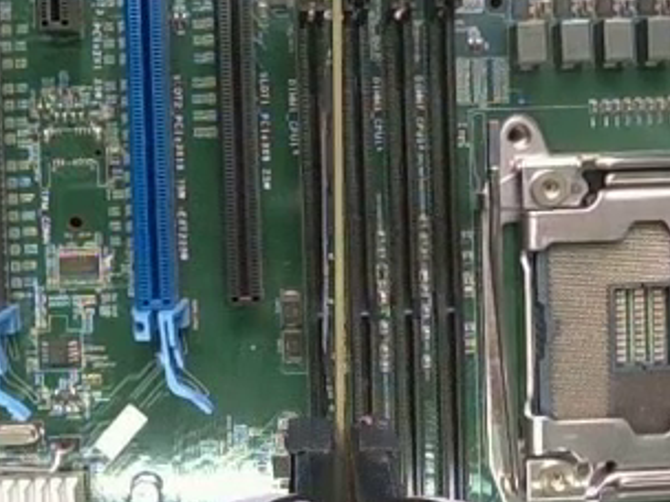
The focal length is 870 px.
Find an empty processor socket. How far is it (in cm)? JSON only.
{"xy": [642, 326], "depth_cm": 21.0}
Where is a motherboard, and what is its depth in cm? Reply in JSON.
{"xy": [69, 170], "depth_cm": 20.9}
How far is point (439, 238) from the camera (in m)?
0.21
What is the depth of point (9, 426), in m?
0.21
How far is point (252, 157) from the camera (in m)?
0.21
